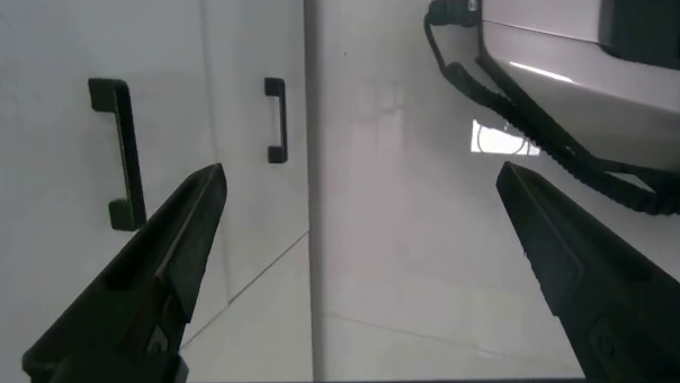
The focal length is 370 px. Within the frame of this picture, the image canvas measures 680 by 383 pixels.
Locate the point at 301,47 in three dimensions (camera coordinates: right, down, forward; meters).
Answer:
(-0.056, -0.199, 0.506)

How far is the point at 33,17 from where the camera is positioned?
0.202 metres

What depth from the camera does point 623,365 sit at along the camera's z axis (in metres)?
0.072

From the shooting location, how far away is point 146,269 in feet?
0.267

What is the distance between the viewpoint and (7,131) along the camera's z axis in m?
0.194

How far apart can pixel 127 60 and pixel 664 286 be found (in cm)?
30.9

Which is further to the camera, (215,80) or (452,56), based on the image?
(452,56)

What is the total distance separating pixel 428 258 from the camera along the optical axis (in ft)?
2.079

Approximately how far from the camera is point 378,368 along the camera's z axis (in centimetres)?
71.9

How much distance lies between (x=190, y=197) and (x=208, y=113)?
264mm

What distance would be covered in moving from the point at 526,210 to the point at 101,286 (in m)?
0.111

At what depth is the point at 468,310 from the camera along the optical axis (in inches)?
24.98

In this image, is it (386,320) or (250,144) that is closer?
(250,144)

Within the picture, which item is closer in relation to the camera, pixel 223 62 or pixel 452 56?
pixel 223 62

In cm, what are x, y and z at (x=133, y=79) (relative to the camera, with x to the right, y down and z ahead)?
(-15.3, -8.2, 26.5)

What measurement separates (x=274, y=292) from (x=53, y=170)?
32.3 centimetres

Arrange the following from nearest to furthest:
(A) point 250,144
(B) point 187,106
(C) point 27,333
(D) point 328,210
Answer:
(C) point 27,333 < (B) point 187,106 < (A) point 250,144 < (D) point 328,210

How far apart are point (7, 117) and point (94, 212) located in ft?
0.249

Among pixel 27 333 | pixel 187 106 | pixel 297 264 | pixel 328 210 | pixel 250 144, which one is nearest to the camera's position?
pixel 27 333

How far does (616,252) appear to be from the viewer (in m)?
0.084

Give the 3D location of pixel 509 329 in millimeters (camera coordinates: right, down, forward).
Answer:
(287, 235, 621)

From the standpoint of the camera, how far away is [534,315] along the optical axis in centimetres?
60.4

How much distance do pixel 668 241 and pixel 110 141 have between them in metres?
0.697
